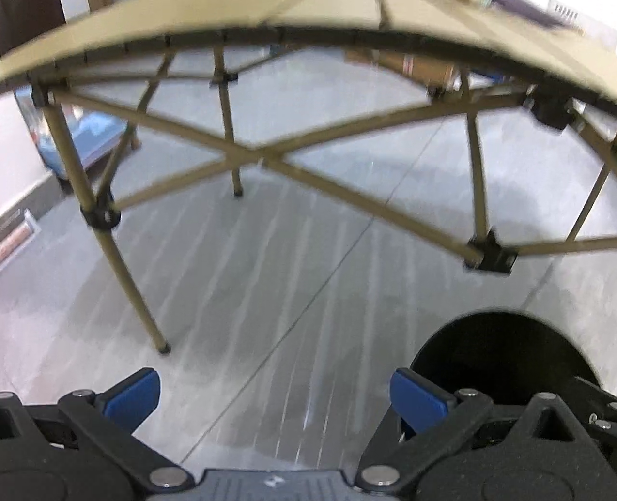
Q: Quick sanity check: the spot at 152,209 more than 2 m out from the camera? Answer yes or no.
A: No
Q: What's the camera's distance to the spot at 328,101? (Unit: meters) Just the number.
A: 1.254
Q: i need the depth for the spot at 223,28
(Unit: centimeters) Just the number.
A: 15.0
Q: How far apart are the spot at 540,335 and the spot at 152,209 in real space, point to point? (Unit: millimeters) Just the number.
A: 828
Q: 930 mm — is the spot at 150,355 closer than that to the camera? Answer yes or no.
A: Yes
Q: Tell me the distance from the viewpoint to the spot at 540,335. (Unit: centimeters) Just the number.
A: 29.6
